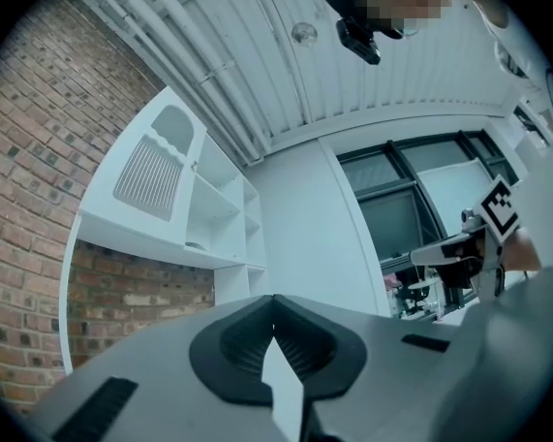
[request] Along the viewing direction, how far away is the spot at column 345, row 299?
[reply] 98 centimeters
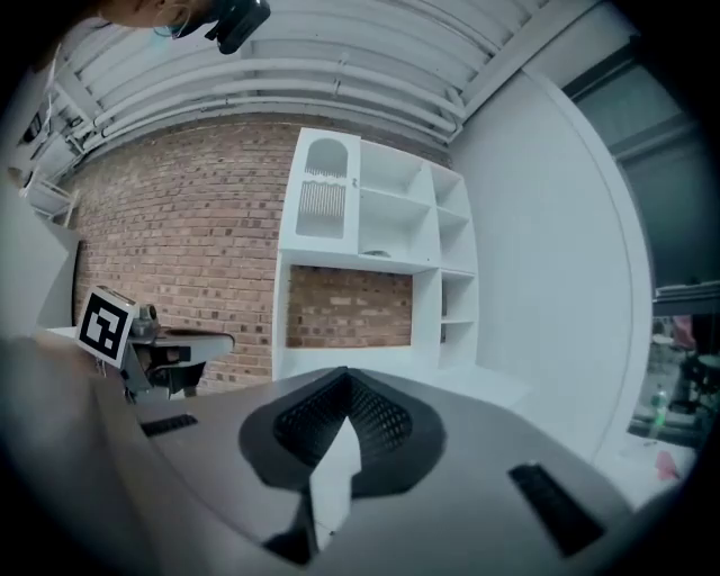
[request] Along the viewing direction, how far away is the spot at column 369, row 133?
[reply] 106 centimeters
